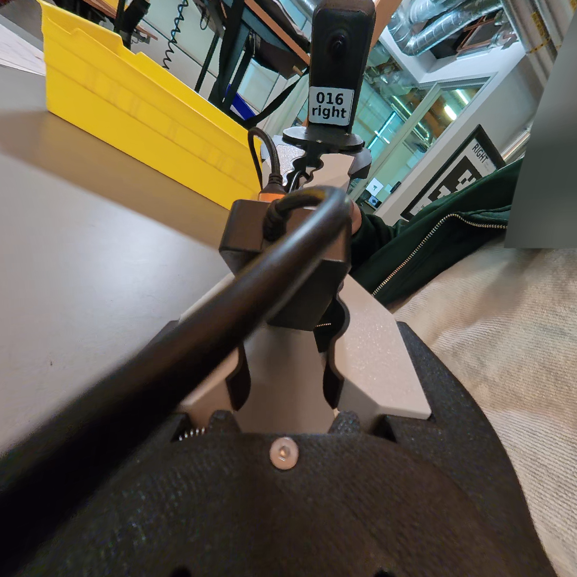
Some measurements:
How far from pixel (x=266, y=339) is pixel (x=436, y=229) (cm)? around 22.7 centimeters
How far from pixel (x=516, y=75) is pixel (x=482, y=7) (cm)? around 69.5 centimeters
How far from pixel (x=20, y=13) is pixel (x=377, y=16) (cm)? around 295.7 centimeters
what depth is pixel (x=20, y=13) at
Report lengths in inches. around 77.1 inches
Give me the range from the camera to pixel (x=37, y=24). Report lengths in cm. around 200.5 centimeters
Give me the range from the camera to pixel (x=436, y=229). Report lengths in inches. around 10.9 inches
